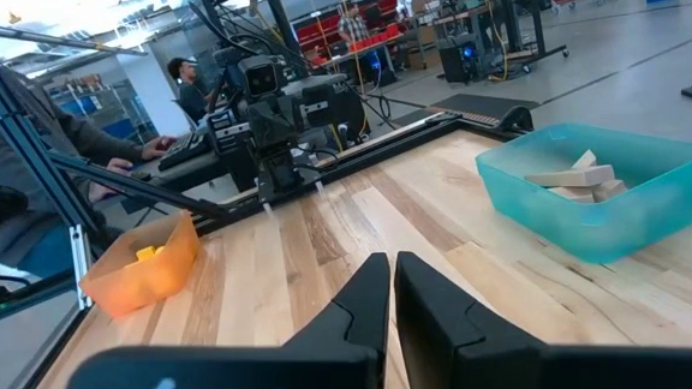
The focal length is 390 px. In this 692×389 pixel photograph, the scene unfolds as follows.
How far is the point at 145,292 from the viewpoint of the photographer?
1.840 ft

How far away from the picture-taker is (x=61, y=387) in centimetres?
45.3

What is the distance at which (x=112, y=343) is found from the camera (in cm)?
50.1

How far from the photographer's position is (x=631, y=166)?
15.31 inches

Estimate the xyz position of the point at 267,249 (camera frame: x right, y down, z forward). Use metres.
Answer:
(-0.119, 0.083, 0.594)

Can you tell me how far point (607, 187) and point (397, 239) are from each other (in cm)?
23.1

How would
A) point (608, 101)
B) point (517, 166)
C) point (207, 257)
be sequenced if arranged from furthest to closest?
point (608, 101), point (207, 257), point (517, 166)

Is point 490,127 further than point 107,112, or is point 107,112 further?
point 107,112

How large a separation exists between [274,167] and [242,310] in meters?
0.33

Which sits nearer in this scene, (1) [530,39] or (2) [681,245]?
(2) [681,245]

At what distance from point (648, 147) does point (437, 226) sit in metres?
0.23

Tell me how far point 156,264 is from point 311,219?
236mm

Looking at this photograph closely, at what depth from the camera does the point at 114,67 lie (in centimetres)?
399.6

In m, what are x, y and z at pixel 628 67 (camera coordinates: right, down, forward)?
(2.066, -0.925, 2.812)

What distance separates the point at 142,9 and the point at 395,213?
4381mm

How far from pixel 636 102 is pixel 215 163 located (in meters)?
2.45

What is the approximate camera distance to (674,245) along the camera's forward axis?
12.61 inches

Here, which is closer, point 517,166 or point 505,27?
point 517,166

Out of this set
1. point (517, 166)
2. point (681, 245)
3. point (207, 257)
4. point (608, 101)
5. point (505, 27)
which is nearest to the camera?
point (681, 245)

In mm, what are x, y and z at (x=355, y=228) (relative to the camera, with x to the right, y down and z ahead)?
(13, 49, 555)

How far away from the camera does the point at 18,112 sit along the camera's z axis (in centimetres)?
57.1

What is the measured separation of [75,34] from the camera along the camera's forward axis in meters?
3.83

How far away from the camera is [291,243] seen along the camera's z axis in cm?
58.7
